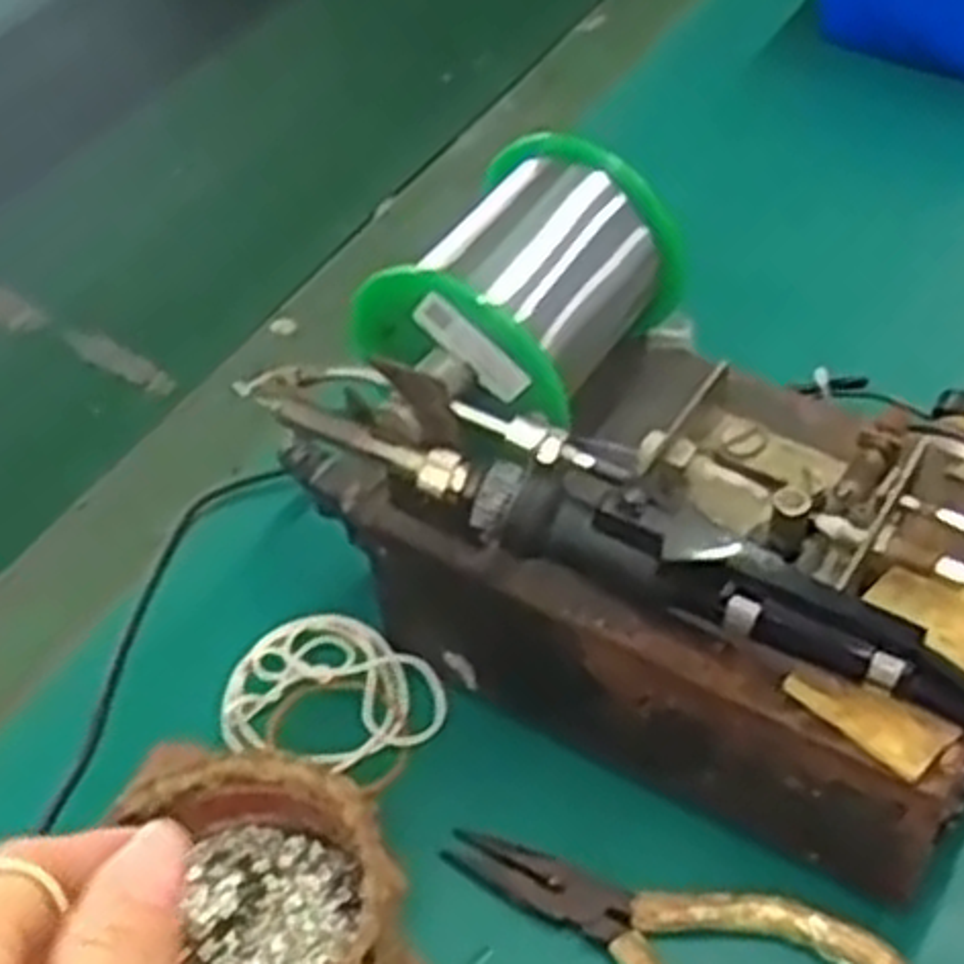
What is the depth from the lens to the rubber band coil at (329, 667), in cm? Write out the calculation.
Edge pixels: (222, 693), (447, 694)
Physical span across the view: about 7.1 cm
Span in pixels = sqrt((447 - 222)^2 + (694 - 693)^2) = 225 px
Focal length: about 1390 px
Distance = focal length * physical span / span in pixels = 1390 * 7.1 / 225 = 43.9 cm
